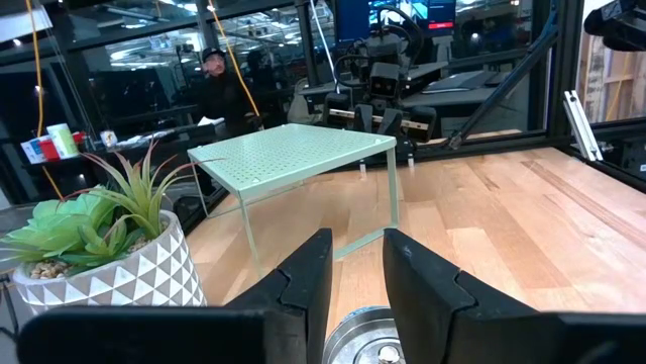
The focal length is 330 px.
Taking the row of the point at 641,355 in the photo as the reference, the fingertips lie above it.
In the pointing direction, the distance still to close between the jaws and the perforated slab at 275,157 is 33.5 cm.
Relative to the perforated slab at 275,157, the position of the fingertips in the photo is lower.
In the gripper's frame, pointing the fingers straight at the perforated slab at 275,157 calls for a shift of 8.1 cm left and 6.0 cm down.
